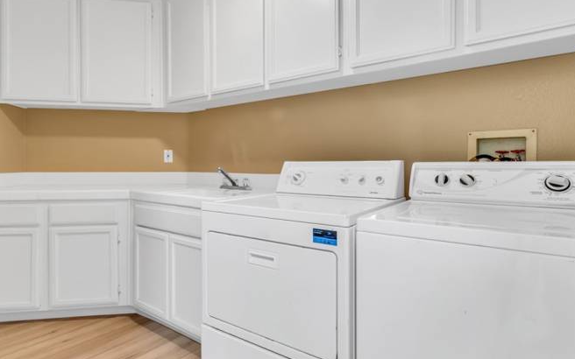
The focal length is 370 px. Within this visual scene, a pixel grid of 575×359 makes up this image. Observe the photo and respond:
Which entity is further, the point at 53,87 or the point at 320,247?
the point at 53,87

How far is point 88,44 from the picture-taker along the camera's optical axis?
263 centimetres

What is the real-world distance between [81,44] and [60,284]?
5.43 ft

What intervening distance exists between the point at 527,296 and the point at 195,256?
5.16ft

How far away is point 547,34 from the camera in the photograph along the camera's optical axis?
4.05 feet

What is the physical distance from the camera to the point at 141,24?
268 cm

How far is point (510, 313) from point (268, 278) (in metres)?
0.78

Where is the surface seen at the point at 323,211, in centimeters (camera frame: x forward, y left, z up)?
(129, -13, -11)

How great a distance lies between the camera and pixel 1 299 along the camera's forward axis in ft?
7.71

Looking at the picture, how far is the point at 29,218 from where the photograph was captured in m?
2.36

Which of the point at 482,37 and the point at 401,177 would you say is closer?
the point at 482,37

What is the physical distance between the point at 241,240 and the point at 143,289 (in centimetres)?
127

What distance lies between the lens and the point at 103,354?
6.65 feet

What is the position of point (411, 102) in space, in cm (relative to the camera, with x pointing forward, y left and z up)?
(183, -62, 39)

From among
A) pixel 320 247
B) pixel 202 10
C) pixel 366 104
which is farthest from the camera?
pixel 202 10

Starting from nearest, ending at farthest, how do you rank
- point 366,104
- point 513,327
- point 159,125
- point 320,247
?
point 513,327 < point 320,247 < point 366,104 < point 159,125

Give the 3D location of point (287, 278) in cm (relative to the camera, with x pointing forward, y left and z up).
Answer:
(132, 0, -36)

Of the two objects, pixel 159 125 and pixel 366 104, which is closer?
pixel 366 104

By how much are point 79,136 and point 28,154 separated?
0.39m

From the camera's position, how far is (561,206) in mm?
1259

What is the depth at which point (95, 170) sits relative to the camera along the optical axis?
300cm

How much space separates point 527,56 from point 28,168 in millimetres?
3348

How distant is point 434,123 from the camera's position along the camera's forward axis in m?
1.76
